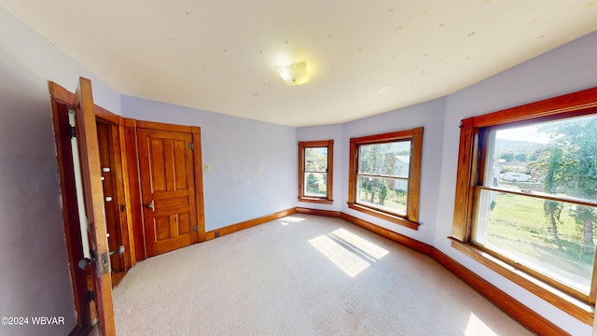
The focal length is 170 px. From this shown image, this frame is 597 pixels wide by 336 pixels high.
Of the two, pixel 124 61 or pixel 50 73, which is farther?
pixel 124 61

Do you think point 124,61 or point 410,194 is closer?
point 124,61

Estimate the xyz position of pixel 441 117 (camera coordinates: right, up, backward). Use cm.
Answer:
(192, 68, -231)

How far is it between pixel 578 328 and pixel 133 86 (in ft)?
14.5

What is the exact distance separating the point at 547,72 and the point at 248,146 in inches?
142

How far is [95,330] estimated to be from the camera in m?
1.43

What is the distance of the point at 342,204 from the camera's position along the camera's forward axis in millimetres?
3963

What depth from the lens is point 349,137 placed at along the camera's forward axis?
3.70 m

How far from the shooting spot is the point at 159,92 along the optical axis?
214 cm

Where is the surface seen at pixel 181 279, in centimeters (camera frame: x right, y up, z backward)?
(-137, -131, -202)

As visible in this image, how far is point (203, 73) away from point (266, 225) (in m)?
2.88

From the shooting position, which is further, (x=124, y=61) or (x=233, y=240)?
(x=233, y=240)

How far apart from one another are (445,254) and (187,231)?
3737 mm

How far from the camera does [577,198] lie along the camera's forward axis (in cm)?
129

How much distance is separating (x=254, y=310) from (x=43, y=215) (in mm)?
1692

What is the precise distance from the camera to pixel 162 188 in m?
2.51

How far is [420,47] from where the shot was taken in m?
1.28

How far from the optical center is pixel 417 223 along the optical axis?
8.59 ft

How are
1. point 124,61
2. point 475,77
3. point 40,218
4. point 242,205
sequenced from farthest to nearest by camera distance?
point 242,205 > point 475,77 > point 124,61 > point 40,218

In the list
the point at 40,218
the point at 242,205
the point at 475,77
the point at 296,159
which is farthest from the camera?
the point at 296,159

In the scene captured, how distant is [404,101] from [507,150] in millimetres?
1223

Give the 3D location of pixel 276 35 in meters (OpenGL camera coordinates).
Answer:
(-0.15, 0.89, -1.16)

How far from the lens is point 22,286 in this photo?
0.95 m
